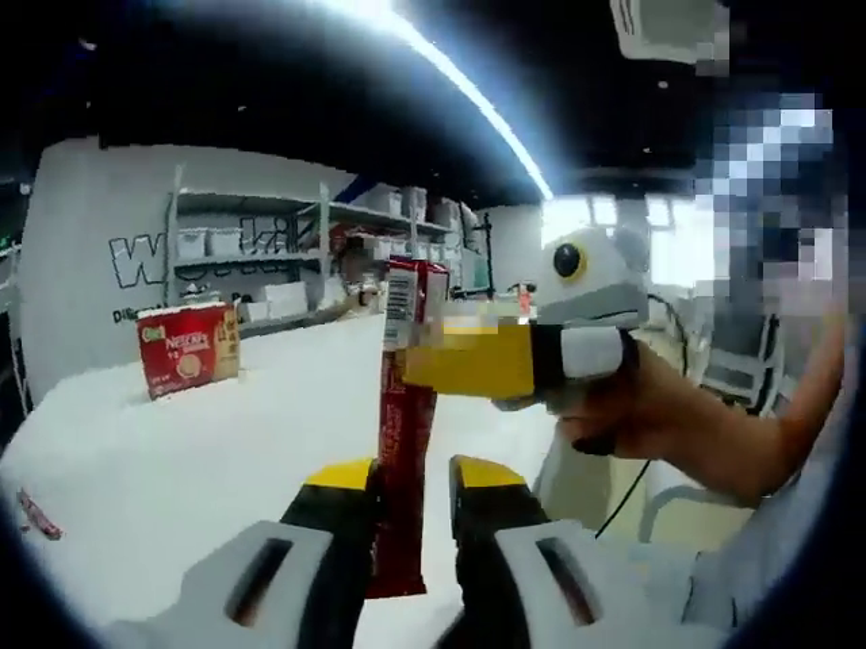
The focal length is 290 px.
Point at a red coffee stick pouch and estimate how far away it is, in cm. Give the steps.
Position in the image: (416, 283)
Endpoints: (379, 428), (429, 432)
Size in the image = √((429 − 379)² + (432 − 428)²) = 50 px
Physical size ≈ 1.8 cm
Distance = focal length × physical size ÷ size in the image = 290 × 1.8 ÷ 50 = 10.4 cm
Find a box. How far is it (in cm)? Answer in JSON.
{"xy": [187, 344], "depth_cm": 45.2}
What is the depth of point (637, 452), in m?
0.14
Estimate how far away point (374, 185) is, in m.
4.06
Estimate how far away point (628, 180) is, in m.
3.78
